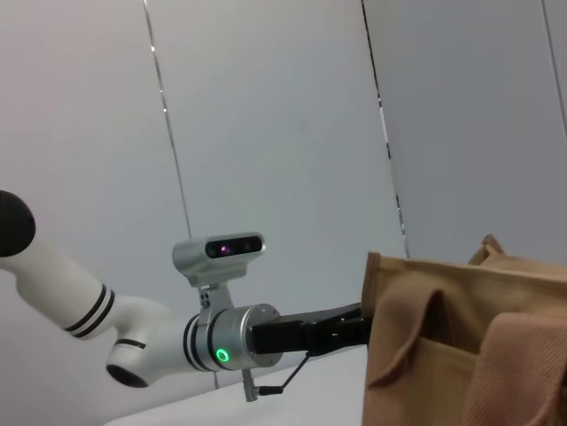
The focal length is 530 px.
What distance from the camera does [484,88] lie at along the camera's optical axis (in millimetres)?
780

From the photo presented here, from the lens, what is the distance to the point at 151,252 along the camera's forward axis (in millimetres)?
894

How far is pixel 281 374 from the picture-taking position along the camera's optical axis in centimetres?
90.6

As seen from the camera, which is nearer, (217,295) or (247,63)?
(217,295)

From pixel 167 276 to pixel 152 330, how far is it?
0.299m

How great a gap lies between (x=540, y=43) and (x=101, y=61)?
2.154 ft

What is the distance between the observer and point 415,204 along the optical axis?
0.986 metres

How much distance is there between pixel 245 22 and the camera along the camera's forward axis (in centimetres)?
95.9

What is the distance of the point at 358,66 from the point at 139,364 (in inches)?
26.86

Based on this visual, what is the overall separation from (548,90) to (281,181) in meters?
0.457

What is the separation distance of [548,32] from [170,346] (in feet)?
1.897

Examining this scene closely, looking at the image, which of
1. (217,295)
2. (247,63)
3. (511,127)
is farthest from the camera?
(247,63)

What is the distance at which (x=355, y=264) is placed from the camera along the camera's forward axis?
1.006 meters

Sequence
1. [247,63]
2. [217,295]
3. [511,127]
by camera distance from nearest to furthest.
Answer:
[217,295], [511,127], [247,63]

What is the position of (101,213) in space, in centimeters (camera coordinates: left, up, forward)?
(30.5, 0.1, 87.5)

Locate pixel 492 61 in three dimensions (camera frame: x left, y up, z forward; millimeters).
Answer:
(-283, 213, 756)

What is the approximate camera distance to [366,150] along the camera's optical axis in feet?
3.345

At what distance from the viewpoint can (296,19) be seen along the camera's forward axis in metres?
0.987

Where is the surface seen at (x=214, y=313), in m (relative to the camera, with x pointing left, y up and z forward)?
(0.080, -0.106, 0.574)

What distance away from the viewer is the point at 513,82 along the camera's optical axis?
72.8 centimetres

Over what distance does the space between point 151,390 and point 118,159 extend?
0.379 metres

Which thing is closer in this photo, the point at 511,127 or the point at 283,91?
the point at 511,127
